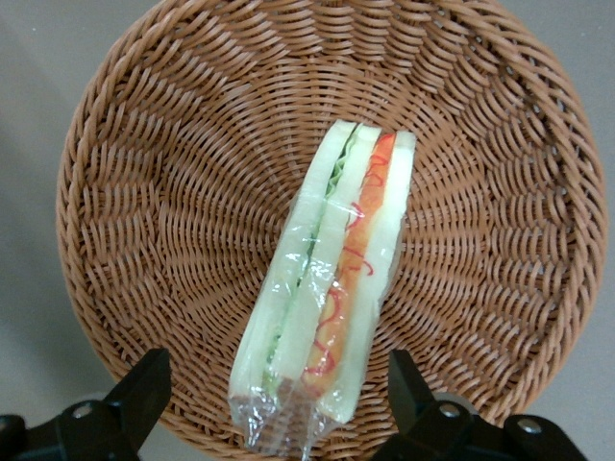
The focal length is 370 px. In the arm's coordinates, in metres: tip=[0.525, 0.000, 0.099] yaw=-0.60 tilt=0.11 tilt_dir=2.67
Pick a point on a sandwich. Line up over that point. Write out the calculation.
Sandwich: pixel (332, 289)
Where the gripper would land: (282, 354)
Gap right in the image ≈ 0.022 m
Gap up in the image ≈ 0.032 m
Image right, in the arm's axes = (cos(yaw), sin(yaw)) = (cos(-0.60), sin(-0.60)) = (0.825, -0.565)
Image up, in the arm's axes = (-sin(yaw), cos(yaw)) = (0.565, 0.825)
Move = gap right * image right + gap up * image up = 0.022 * (0.825, -0.565) + 0.032 * (0.565, 0.825) = (0.036, 0.014) m
Target = tip + move = (0.525, 0.000) + (0.036, 0.014) = (0.561, 0.014) m
Distance to move = sqrt(0.036^2 + 0.014^2) = 0.039 m
Lined up before the move (within 0.02 m)? 0.039 >= 0.02, so no
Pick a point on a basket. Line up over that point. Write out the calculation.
Basket: pixel (145, 192)
Where the gripper would land: (282, 354)
Gap right in the image ≈ -0.103 m
Gap up in the image ≈ 0.066 m
Image right, in the arm's axes = (cos(yaw), sin(yaw)) = (cos(-0.60), sin(-0.60)) = (0.825, -0.565)
Image up, in the arm's axes = (-sin(yaw), cos(yaw)) = (0.565, 0.825)
Move = gap right * image right + gap up * image up = -0.103 * (0.825, -0.565) + 0.066 * (0.565, 0.825) = (-0.048, 0.113) m
Target = tip + move = (0.525, 0.000) + (-0.048, 0.113) = (0.477, 0.113) m
Distance to move = sqrt((-0.048)^2 + 0.113^2) = 0.123 m
Lined up before the move (within 0.02 m)? 0.123 >= 0.02, so no
